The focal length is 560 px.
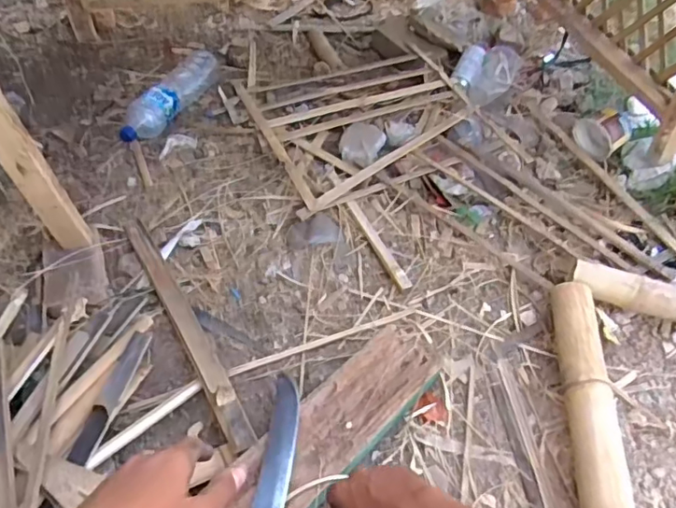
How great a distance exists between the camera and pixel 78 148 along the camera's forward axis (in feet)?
3.933

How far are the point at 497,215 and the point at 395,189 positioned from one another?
21.1cm

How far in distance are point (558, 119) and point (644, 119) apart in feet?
0.597

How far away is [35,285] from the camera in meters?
0.938

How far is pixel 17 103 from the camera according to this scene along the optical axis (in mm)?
1318

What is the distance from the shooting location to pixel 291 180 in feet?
3.718

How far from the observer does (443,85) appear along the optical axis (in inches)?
52.66

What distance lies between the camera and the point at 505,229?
110.0 centimetres

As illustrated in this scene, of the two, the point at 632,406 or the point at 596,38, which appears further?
the point at 596,38

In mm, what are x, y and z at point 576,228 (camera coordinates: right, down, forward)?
(464, -50, 1087)

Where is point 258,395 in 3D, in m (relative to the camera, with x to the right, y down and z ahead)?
(-0.122, 0.217, 0.856)

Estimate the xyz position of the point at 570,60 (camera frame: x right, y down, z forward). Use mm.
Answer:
(647, -540, 1559)

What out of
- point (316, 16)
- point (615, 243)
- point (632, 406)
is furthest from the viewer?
point (316, 16)

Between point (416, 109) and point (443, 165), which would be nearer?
point (443, 165)

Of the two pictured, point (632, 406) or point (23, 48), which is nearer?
point (632, 406)

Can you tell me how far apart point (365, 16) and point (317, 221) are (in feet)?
2.814

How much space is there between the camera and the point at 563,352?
84.9cm

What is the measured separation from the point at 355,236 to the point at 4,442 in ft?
2.104

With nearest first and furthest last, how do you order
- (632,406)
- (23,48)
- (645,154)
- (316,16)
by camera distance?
(632,406) → (645,154) → (23,48) → (316,16)

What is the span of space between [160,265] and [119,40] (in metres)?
0.836

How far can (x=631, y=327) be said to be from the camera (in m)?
0.956

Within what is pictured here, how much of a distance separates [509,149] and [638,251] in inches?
14.04

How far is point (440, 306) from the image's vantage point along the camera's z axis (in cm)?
96.6
